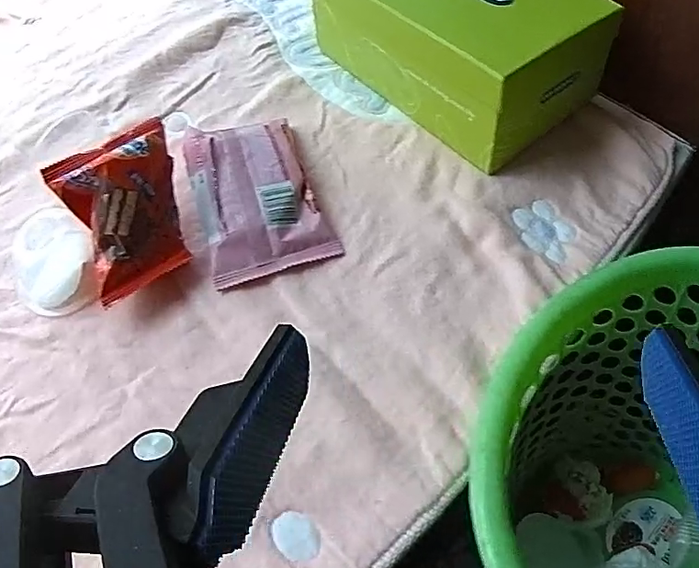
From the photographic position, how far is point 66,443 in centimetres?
26.9

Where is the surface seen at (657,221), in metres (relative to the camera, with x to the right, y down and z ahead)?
(0.225, -0.042, 0.371)

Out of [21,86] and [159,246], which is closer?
[159,246]

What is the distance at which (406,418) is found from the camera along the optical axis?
0.912ft

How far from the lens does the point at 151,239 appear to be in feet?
1.01

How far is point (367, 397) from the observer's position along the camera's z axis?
0.937 feet

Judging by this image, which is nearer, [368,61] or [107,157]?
[107,157]

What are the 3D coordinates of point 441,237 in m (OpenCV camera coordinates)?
(0.056, -0.028, 0.341)

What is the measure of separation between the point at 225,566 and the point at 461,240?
22.9 cm

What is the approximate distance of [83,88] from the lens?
1.420ft

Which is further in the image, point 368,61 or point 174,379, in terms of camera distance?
point 368,61

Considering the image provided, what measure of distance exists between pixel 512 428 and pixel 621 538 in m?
0.25

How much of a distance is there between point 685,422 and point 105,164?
11.95 inches

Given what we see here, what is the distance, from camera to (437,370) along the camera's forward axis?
0.29 metres

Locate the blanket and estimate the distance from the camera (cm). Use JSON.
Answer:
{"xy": [380, 297], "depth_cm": 31.9}

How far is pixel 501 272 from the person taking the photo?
0.32 m

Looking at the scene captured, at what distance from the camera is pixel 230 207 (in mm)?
337

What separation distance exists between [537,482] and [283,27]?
44.8cm
